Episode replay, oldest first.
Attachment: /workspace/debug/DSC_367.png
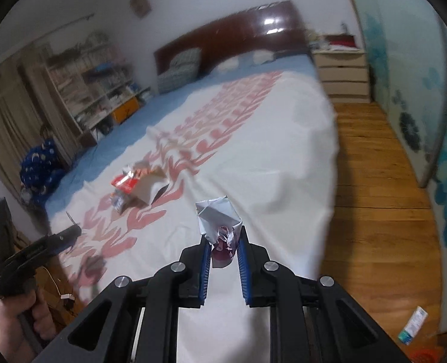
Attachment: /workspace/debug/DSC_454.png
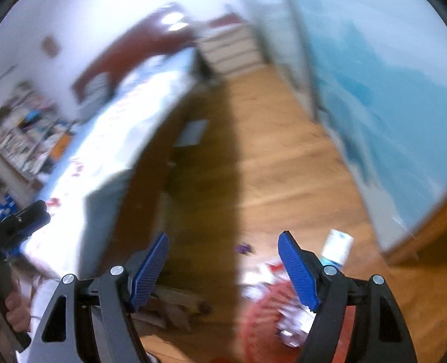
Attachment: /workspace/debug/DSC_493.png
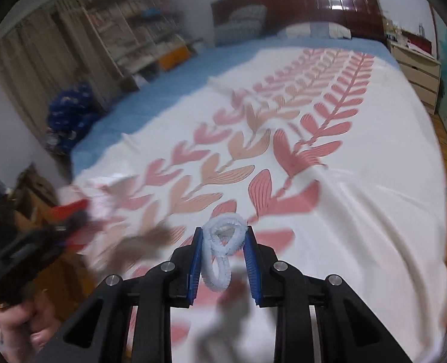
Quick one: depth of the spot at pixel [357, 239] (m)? approx. 0.14 meters
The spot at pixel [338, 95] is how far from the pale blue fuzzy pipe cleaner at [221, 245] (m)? approx. 0.47 meters
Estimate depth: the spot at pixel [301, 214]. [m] approx. 0.19 meters
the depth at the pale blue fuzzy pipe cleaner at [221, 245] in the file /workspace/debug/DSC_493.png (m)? approx. 0.12 meters
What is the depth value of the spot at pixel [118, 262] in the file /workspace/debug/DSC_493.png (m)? approx. 0.21 meters
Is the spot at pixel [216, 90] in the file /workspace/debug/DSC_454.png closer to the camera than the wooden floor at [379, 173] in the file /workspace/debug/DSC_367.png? no
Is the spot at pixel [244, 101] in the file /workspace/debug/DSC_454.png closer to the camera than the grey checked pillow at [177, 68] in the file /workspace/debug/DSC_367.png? yes
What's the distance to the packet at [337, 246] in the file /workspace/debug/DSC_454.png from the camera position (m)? approx. 0.51 meters
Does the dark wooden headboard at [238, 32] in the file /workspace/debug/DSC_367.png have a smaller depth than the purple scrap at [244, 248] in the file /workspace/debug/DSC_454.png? no
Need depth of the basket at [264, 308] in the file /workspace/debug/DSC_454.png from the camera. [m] approx. 0.34 meters
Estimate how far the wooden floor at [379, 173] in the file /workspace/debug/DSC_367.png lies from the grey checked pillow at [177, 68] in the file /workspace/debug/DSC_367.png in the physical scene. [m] approx. 1.97 meters
